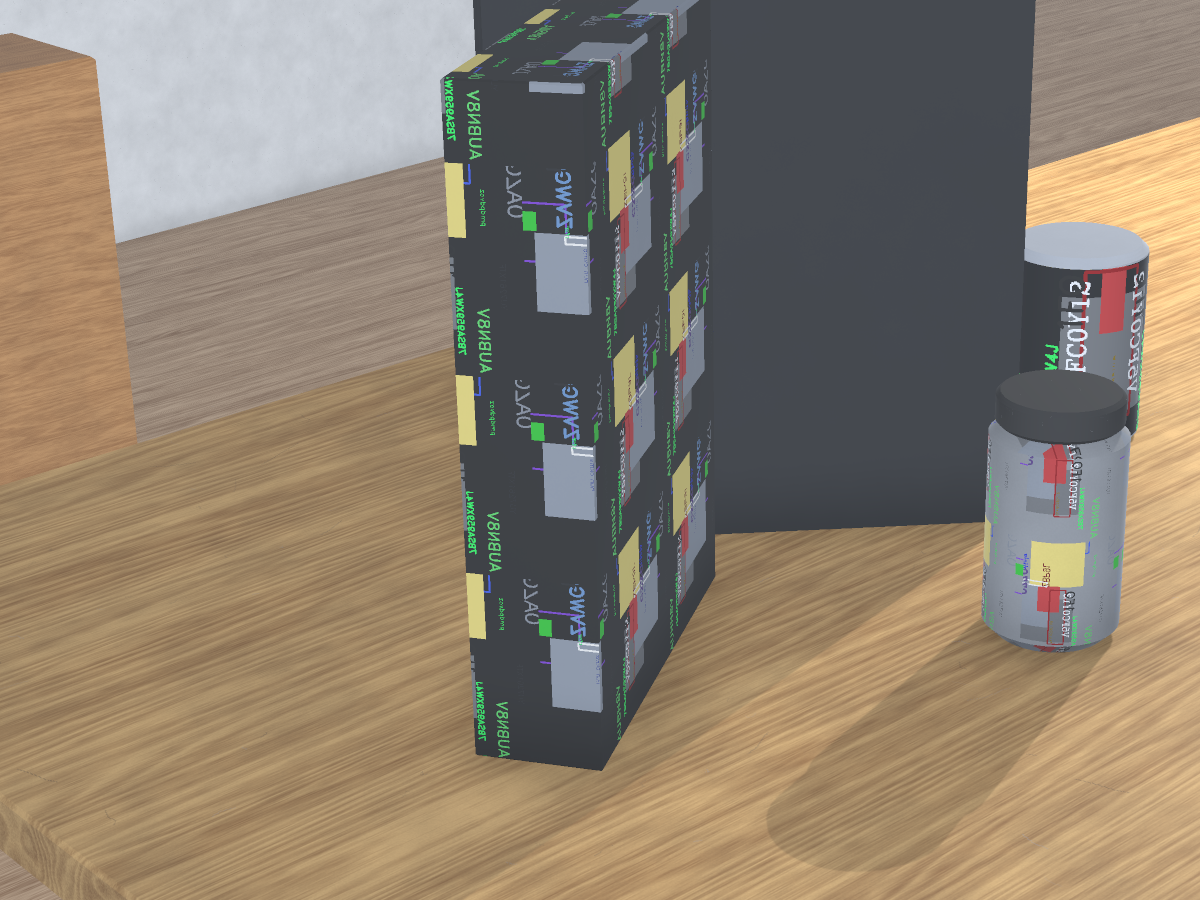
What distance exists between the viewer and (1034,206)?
170.3 centimetres

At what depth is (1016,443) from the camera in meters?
1.026

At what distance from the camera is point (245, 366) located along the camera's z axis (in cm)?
347.7

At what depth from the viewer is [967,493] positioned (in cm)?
118.5

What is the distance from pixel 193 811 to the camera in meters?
0.949

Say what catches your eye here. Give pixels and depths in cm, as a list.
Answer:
- box (582, 363): 90.2 cm

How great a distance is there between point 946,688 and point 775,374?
0.658 feet

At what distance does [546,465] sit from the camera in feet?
3.029

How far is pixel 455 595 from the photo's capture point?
1128 mm

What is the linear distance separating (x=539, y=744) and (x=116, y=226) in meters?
3.233

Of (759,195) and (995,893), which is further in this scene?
(759,195)

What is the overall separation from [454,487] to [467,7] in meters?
3.358

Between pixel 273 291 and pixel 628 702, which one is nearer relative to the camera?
pixel 628 702

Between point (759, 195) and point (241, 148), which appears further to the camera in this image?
point (241, 148)

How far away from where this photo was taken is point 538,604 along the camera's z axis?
0.948 meters

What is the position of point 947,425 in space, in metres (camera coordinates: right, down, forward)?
(0.173, -0.012, 1.170)

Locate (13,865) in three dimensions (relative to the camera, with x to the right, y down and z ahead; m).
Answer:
(-0.554, 0.393, 2.219)

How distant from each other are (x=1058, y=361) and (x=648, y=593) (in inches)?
13.48
